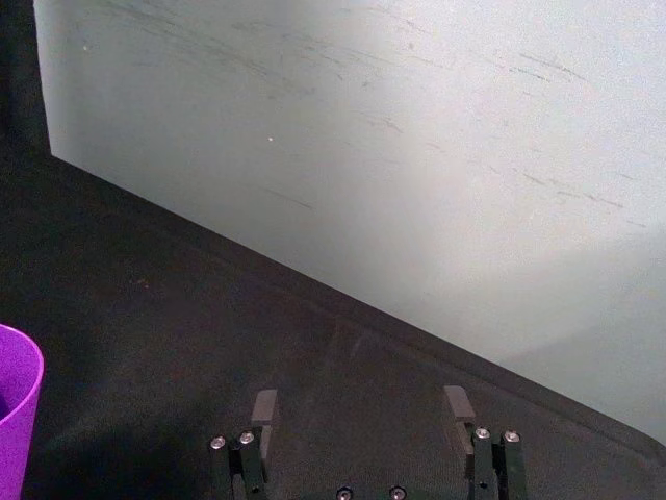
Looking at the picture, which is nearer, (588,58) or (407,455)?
(407,455)

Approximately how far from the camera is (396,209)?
0.677 meters

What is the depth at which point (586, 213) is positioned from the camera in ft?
1.927

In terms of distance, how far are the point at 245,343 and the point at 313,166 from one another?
434 mm

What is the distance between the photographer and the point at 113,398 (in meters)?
0.253

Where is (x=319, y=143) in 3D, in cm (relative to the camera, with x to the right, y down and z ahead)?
(-2.0, -17.7, 67.9)

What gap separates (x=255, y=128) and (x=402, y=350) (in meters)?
0.488

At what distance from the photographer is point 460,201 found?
2.099ft

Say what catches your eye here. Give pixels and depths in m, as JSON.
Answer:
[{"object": "cup", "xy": [16, 418], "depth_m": 0.135}]

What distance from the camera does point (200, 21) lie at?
2.201ft

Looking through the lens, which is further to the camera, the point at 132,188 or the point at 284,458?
the point at 132,188

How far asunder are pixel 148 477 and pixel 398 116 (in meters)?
0.557

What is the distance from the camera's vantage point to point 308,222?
2.417 feet

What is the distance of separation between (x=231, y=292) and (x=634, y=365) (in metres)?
0.649

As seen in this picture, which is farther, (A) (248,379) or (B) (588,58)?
(B) (588,58)

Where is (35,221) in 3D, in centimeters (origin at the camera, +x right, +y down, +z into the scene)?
(-27.1, -2.7, 37.1)

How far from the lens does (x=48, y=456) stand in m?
0.218

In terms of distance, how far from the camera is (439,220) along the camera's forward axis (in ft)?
2.169
